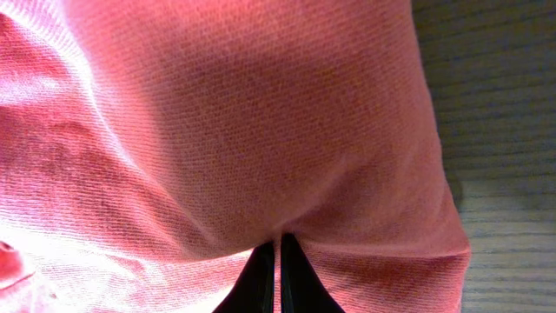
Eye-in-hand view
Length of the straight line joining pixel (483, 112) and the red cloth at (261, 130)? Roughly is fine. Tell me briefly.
That's roughly 64 mm.

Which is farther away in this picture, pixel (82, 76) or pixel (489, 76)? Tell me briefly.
It would be pixel (82, 76).

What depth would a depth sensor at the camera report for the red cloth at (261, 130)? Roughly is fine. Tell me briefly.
I'd estimate 86 mm.

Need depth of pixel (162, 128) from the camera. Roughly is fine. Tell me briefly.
89 mm or so.

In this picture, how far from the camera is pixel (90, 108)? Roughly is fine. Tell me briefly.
It's 103 mm away.

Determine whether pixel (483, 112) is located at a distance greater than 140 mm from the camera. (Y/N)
N

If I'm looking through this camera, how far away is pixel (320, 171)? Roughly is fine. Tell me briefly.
Depth: 90 mm.

